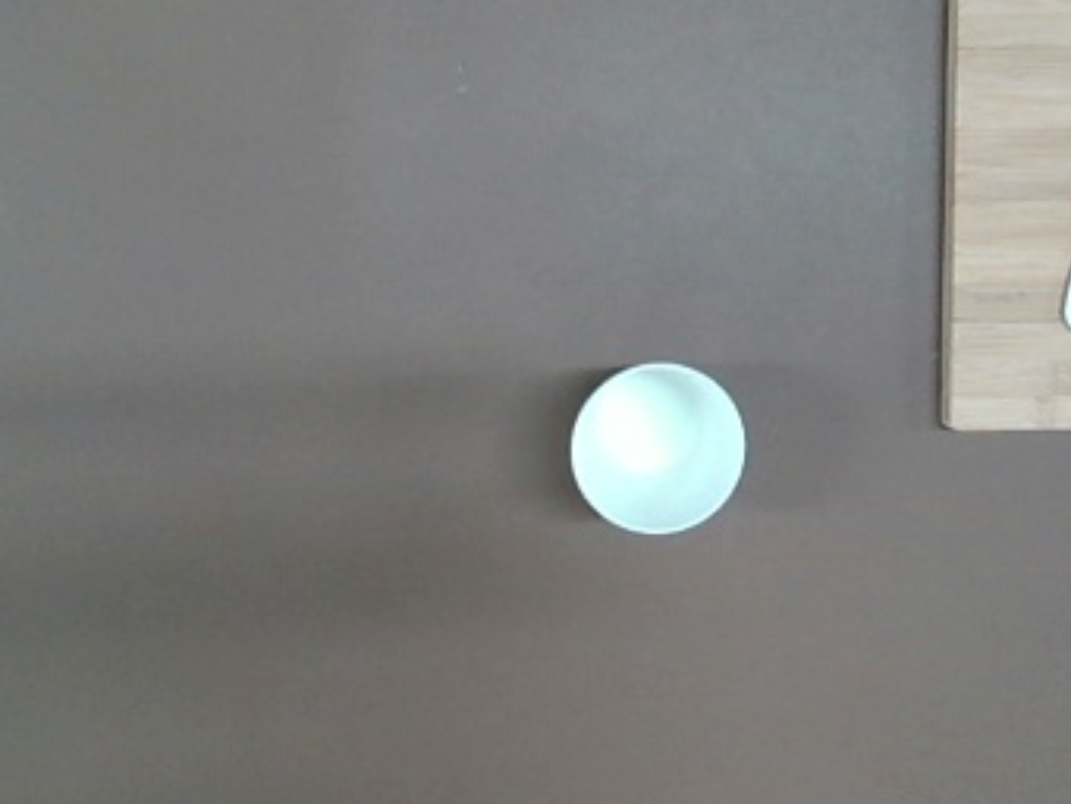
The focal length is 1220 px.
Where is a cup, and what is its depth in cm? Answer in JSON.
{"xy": [654, 447], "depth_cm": 61.5}
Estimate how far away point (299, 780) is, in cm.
63.6
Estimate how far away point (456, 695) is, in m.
0.63
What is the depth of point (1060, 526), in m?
0.63
